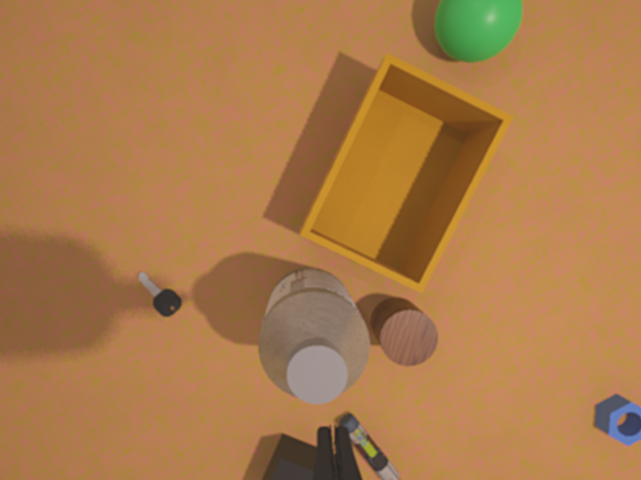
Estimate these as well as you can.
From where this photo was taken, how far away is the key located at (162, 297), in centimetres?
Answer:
Roughly 35.0 cm.
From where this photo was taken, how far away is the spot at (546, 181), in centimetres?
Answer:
Roughly 36.2 cm.
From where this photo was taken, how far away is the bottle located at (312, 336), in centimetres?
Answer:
Roughly 23.3 cm.
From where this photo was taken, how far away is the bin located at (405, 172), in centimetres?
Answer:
Roughly 35.3 cm.
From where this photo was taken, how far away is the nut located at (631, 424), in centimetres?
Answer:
Roughly 37.5 cm.
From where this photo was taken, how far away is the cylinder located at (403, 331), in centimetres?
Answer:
Roughly 32.0 cm.
